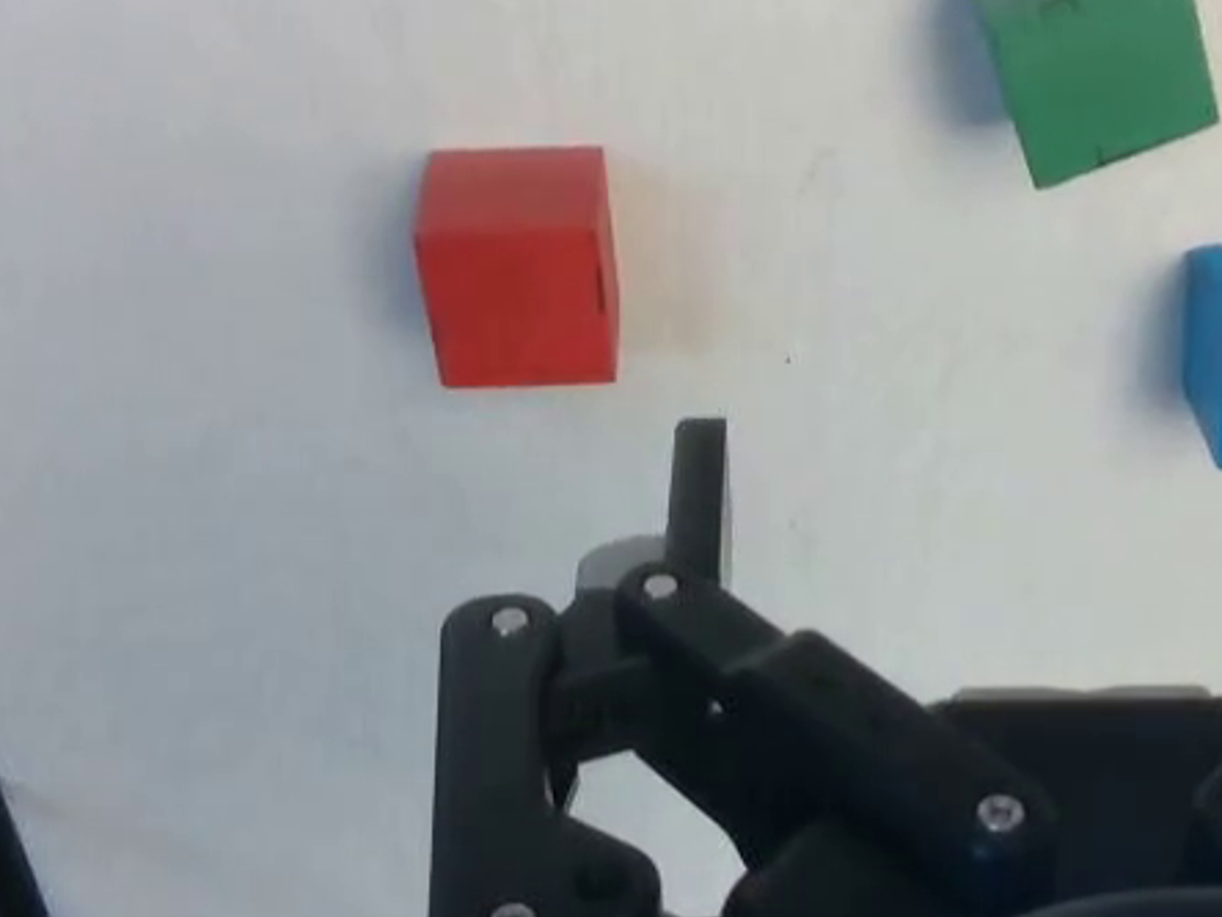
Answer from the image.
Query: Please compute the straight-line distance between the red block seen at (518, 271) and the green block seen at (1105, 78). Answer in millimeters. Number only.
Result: 161
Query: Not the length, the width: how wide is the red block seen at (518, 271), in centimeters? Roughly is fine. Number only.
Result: 5
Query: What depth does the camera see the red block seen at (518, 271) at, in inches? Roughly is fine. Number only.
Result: 18
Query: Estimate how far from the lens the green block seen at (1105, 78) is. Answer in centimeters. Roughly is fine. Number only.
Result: 43
